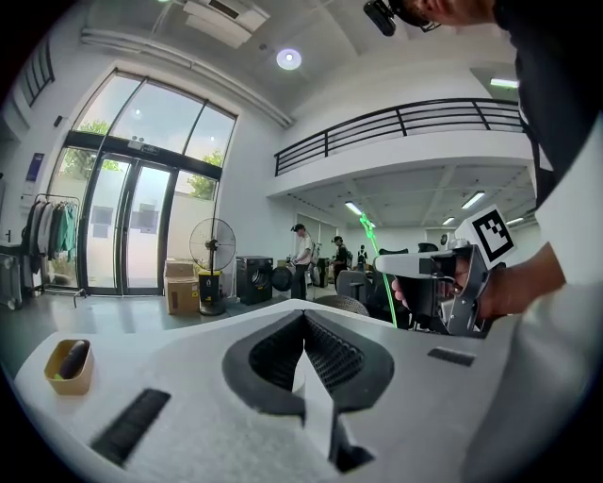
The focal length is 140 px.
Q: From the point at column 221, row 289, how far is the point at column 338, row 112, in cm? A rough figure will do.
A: Roughly 487 centimetres.
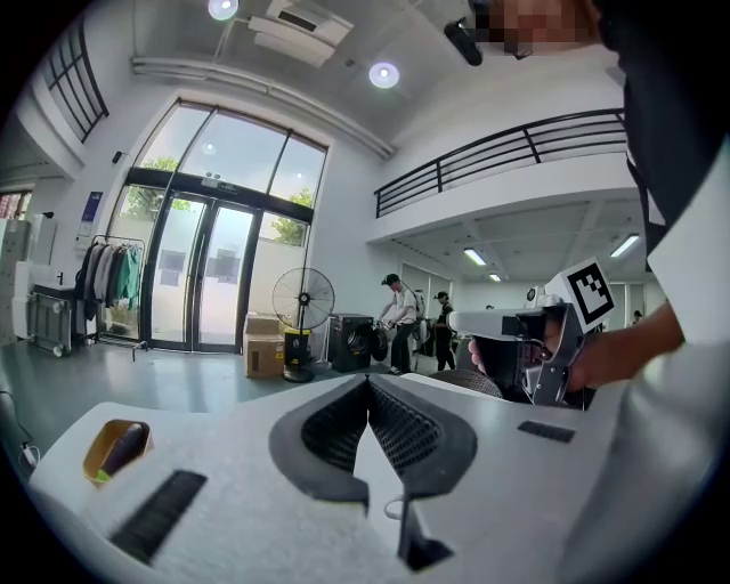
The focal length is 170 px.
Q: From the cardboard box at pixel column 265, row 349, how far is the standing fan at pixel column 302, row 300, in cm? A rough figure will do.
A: Roughly 80 centimetres.
